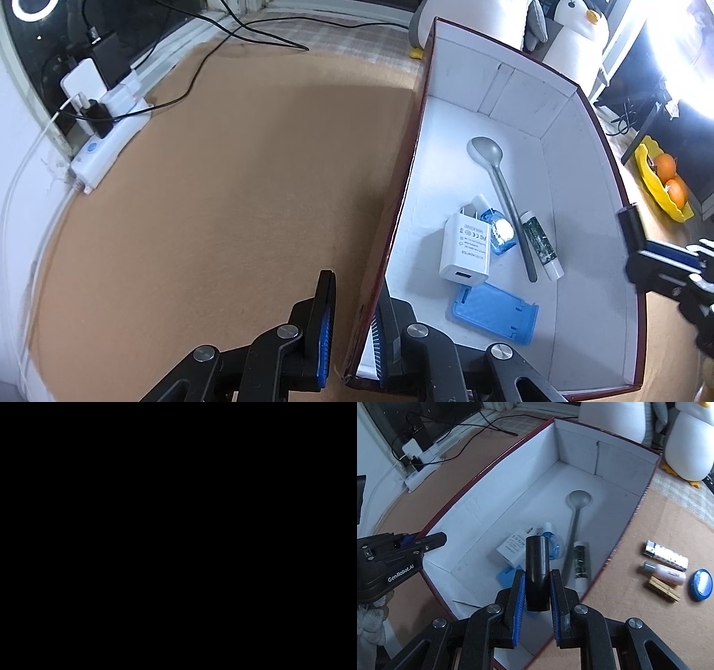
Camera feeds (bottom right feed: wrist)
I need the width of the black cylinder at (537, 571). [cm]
1.6 cm.
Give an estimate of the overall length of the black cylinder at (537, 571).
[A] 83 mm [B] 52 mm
B
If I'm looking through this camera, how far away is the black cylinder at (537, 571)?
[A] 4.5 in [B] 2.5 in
A
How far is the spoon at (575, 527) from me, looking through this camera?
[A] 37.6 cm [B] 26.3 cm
B
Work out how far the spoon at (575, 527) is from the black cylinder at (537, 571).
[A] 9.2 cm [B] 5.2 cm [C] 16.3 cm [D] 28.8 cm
C
